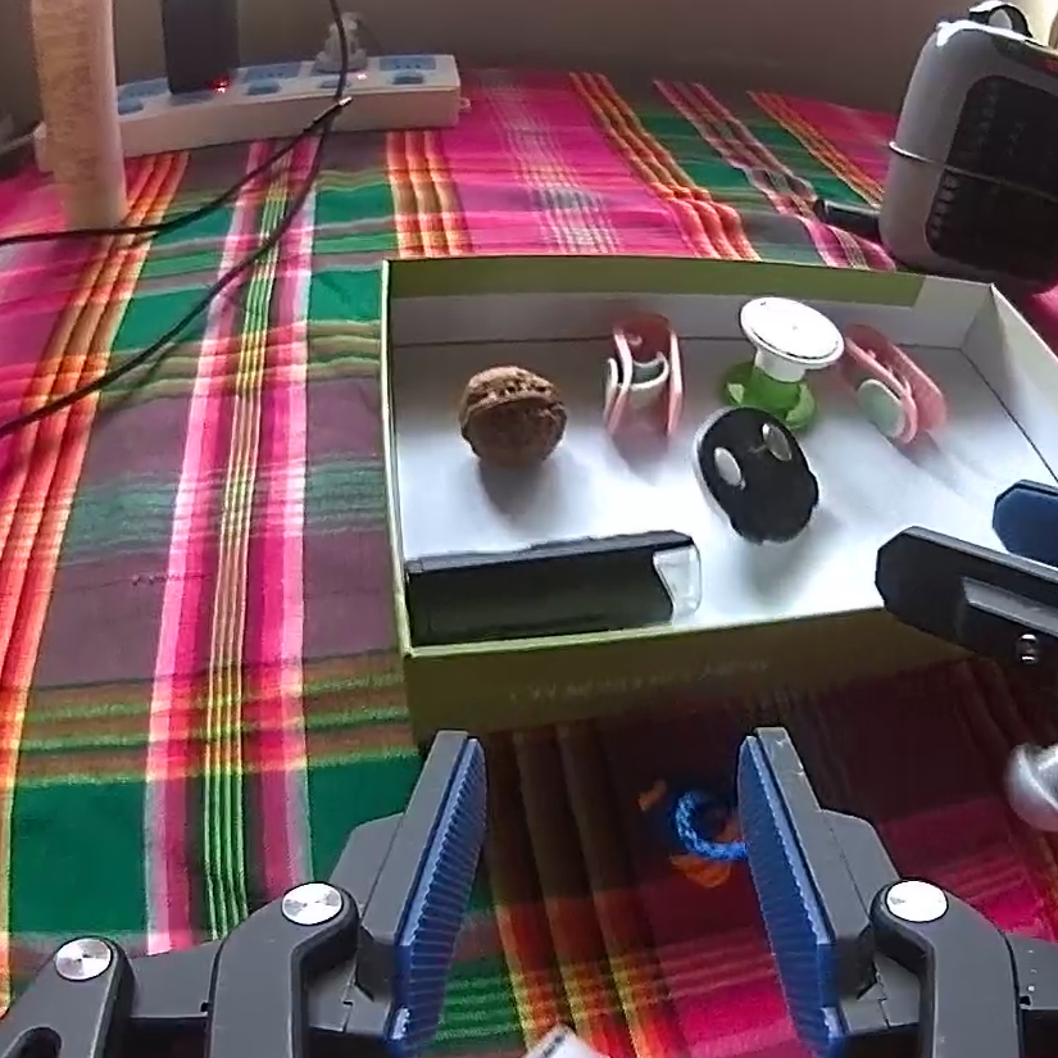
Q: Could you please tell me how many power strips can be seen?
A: There is one power strip.
Q: Now determine: the black round case at (755, 475) or the shallow box at (612, 680), which is farther from the camera?
A: black round case
Q: Any idea how wide the walnut at (512, 413) is (cm)? Number only.
A: 3.0
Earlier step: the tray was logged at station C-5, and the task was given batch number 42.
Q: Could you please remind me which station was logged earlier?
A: The station logged earlier was C-5.
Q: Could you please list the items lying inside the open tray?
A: Walnut, two pink clips, green-and-white spool-like object, black rounded object, dark oblong object
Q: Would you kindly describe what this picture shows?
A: A gripper with blue-lined jaws is in front of a shallow green-edged box of small objects on a colourful plaid cloth, with a power strip behind.
